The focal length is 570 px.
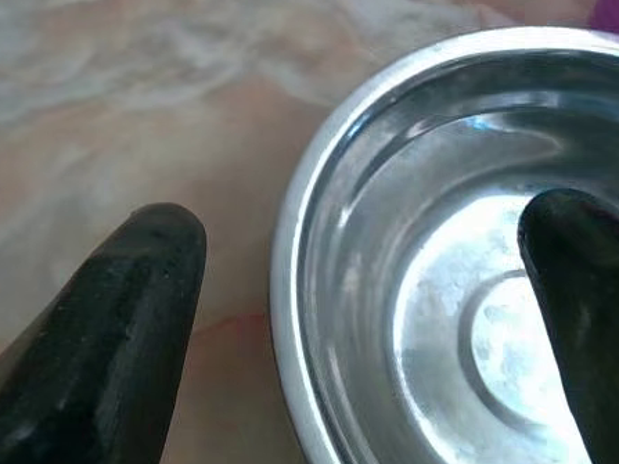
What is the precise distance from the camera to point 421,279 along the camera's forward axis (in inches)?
6.19

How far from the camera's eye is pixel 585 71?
141mm

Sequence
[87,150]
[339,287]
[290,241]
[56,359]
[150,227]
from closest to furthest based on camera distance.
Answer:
[56,359]
[150,227]
[290,241]
[339,287]
[87,150]

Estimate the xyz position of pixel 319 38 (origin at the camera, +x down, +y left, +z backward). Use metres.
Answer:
(-0.075, -0.004, -0.211)

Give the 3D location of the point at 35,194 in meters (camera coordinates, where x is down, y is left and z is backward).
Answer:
(-0.012, 0.084, -0.174)

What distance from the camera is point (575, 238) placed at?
0.082 metres

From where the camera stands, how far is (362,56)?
20.7 cm

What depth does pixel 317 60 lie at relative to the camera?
0.205 metres

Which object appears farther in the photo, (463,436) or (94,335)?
(463,436)

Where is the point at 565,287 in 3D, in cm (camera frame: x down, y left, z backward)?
(0.8, -3.9, -8.4)

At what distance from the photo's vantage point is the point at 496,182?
16.3cm

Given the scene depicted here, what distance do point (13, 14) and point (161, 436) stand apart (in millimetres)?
196

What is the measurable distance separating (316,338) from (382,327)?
0.039m

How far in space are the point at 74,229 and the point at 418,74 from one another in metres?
0.110

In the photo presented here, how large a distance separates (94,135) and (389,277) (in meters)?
0.108

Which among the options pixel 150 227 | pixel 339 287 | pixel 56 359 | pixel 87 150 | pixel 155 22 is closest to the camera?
pixel 56 359

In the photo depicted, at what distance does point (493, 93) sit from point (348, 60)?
0.075 m

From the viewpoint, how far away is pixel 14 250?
0.541 ft

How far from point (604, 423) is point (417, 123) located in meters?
0.087

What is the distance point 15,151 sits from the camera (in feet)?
0.596

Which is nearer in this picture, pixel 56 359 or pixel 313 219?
pixel 56 359

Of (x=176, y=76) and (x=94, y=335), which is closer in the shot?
(x=94, y=335)

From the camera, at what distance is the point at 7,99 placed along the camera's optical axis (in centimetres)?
19.2
